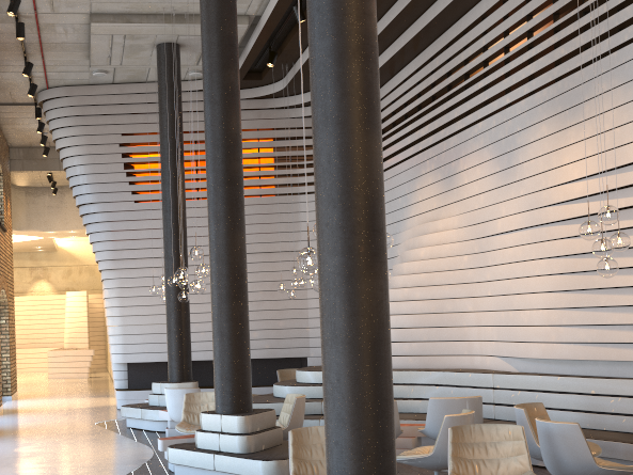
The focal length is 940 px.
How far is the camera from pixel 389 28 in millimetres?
13376

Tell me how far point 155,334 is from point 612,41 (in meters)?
11.0

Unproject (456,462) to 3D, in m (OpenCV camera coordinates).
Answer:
(1.04, 1.68, 7.06)

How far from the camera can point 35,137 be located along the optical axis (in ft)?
71.8

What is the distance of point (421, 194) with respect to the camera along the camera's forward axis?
45.2 feet

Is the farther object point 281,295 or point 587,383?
point 281,295

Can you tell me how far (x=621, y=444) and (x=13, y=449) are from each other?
25.2 feet

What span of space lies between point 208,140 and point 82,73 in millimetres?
8126

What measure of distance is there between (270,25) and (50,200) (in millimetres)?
17507

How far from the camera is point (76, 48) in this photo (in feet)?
49.8

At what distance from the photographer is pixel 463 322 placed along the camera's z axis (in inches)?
471

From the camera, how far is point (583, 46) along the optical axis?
31.3ft

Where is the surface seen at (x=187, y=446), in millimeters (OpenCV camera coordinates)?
(-1318, 2140, 9453)

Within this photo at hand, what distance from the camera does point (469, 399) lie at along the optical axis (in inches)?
380

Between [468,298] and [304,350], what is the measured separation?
19.8ft

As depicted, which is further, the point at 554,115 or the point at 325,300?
the point at 554,115

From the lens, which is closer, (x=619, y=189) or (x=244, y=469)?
(x=244, y=469)

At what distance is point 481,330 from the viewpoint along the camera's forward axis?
38.5 ft

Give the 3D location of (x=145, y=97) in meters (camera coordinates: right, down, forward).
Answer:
(-3.20, -2.61, 17.55)

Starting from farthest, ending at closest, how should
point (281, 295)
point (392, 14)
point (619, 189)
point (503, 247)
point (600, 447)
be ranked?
point (281, 295)
point (392, 14)
point (503, 247)
point (619, 189)
point (600, 447)

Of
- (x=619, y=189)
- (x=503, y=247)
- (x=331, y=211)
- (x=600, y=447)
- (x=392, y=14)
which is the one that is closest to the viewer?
(x=331, y=211)

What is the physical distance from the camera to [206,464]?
29.6ft

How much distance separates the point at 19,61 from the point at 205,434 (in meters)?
9.06
